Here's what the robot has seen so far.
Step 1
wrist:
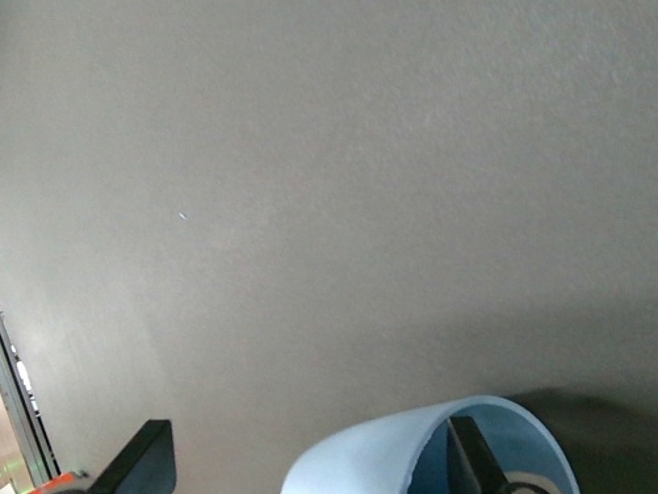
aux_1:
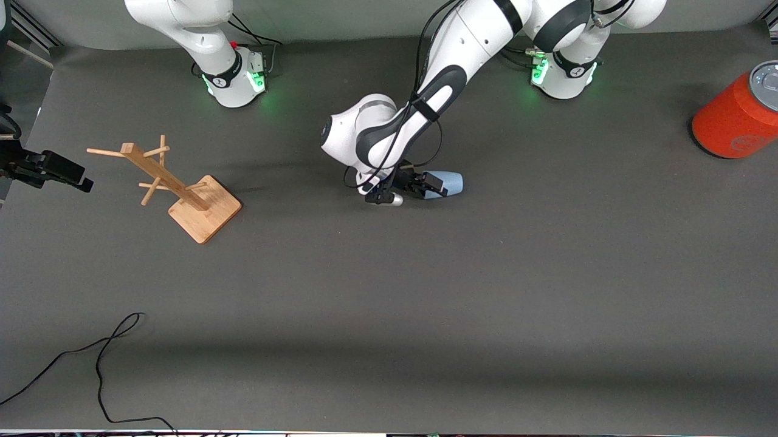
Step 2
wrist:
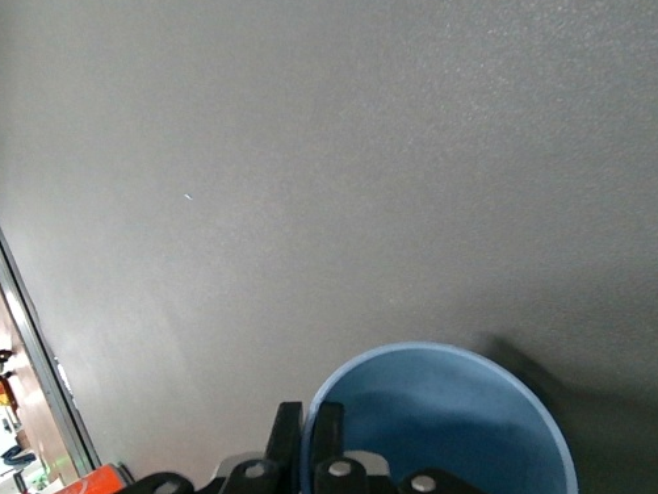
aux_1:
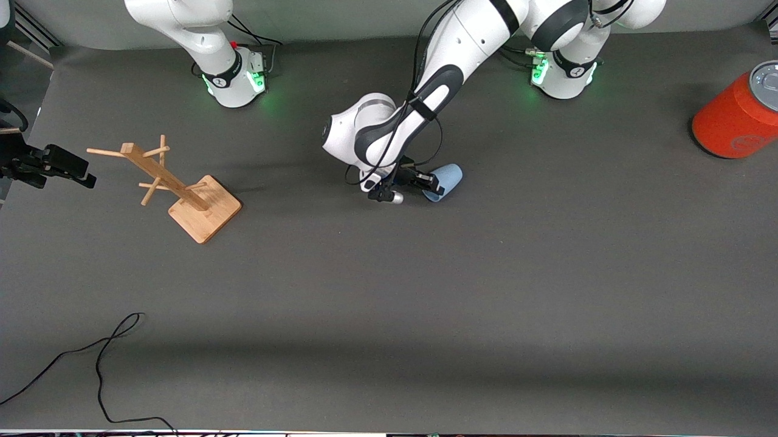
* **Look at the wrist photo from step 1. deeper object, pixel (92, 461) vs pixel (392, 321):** Pixel (92, 461)
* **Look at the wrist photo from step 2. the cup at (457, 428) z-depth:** 0.168 meters
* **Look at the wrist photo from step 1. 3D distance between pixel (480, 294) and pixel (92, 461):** 0.779 meters
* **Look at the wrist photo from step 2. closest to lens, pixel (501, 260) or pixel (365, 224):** Pixel (501, 260)
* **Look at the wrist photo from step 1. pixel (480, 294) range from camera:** 0.180 meters
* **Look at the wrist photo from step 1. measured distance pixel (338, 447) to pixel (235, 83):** 0.180 meters
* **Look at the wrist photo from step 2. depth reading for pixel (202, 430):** 0.453 meters
